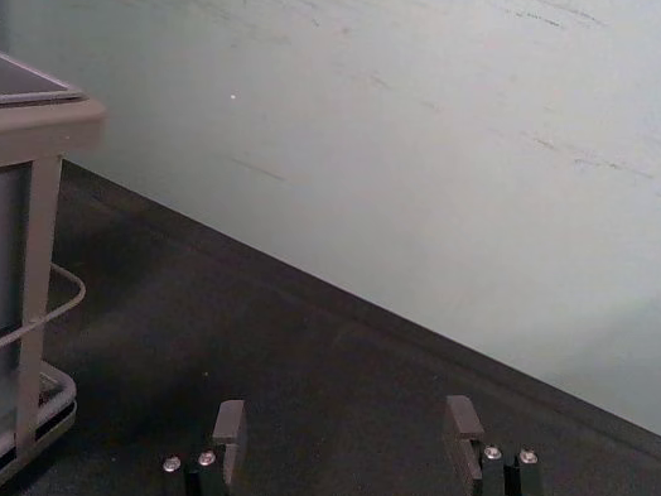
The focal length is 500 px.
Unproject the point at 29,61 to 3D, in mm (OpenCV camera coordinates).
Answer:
(-500, -310, 789)

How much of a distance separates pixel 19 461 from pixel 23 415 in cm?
2.6

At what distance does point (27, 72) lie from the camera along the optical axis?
6.80 inches

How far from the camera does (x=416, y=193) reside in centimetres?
70.2

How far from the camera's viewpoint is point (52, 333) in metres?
0.299

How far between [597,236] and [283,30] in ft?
1.637

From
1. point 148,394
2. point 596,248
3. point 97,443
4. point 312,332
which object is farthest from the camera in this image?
point 596,248

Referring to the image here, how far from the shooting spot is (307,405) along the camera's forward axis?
0.313m

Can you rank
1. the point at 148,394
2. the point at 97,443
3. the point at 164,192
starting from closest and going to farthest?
1. the point at 97,443
2. the point at 148,394
3. the point at 164,192

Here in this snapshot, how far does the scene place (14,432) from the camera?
205 millimetres

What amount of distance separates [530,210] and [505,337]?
0.201m

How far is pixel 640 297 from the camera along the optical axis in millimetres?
673

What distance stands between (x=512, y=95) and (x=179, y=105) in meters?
0.478

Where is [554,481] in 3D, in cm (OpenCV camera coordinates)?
(14.4, 15.0, 32.8)

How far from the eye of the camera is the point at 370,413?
0.324 m

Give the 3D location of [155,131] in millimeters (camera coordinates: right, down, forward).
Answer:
(-280, -186, 778)

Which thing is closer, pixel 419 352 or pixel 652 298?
pixel 419 352

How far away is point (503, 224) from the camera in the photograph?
68.5 centimetres

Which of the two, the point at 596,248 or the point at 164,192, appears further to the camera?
the point at 164,192

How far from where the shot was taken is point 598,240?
66.0 cm

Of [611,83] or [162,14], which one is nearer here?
[611,83]

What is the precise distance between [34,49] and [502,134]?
742 mm

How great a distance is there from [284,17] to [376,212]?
0.299m
